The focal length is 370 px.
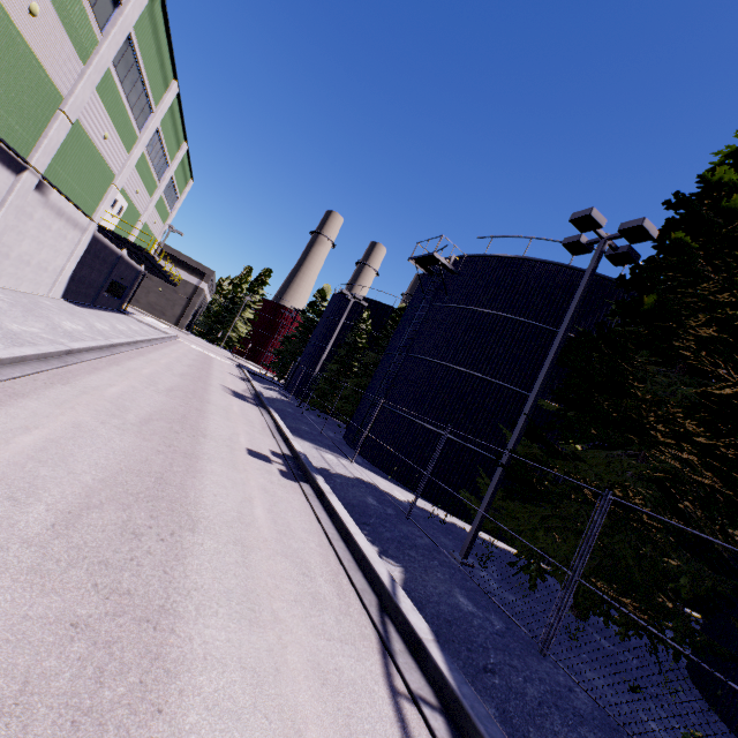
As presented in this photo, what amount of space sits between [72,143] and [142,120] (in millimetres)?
7066

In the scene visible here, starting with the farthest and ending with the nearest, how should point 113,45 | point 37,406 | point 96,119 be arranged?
point 96,119
point 113,45
point 37,406

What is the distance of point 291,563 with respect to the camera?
5742mm

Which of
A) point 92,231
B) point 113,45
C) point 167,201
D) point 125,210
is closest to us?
point 113,45

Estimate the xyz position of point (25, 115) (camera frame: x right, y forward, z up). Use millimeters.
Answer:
(-12173, 13094, 8981)

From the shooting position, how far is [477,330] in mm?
17688

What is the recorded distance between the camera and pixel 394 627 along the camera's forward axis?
5.24m

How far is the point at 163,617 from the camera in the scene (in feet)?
11.8

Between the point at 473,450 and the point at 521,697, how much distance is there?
11271mm

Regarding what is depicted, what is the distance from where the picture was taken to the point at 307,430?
19.5 m

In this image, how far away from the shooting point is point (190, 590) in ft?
13.5

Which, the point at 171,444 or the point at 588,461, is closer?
the point at 171,444

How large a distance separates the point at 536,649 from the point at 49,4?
71.5ft

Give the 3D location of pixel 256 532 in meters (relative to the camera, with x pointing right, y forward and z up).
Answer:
(-1.88, 6.18, -2.73)

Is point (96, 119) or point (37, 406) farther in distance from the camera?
point (96, 119)

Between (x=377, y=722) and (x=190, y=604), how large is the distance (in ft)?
7.28

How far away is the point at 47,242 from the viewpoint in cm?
1858

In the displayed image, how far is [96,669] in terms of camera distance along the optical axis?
9.29 feet

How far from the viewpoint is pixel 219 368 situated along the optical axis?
99.5 ft

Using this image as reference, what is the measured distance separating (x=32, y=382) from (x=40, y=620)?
22.6ft

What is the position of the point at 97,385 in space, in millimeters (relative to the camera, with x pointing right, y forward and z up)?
(-7227, 9820, -445)

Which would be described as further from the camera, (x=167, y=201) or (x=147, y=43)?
(x=167, y=201)

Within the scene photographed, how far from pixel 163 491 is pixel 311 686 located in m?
3.81
